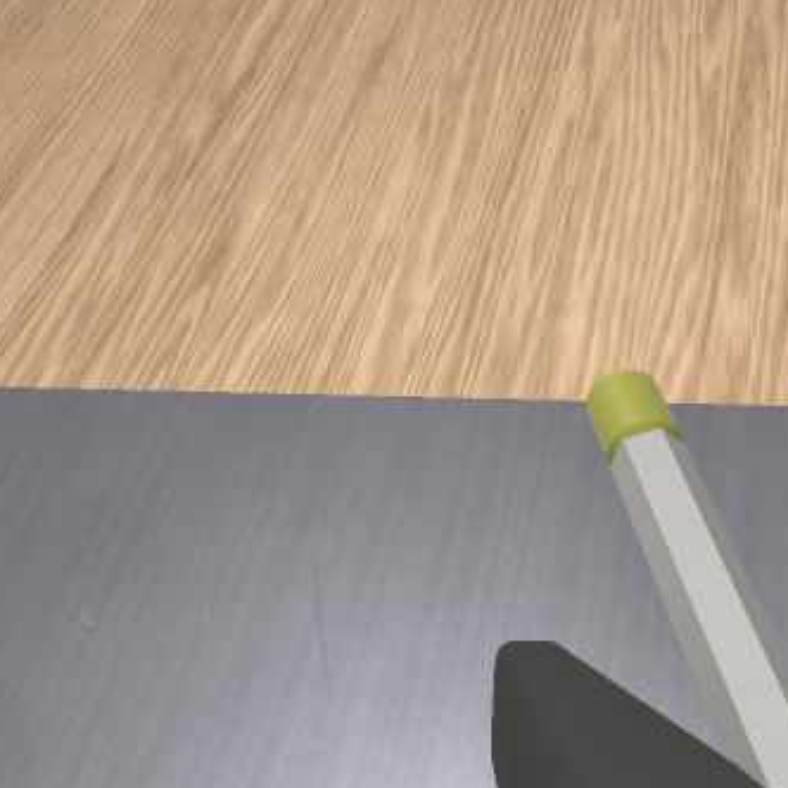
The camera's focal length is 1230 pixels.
### In the tool frame, what is the left/right and up/down move toward the spot at (274, 440)? Round it.
1 cm to the right, then 0 cm up

### Approach-axis distance from fingertips to the spot at (193, 575), please. Round it.
3 cm

### Along the gripper's pointing direction, would the spot at (274, 440) lie beyond a 8 cm advance?
No

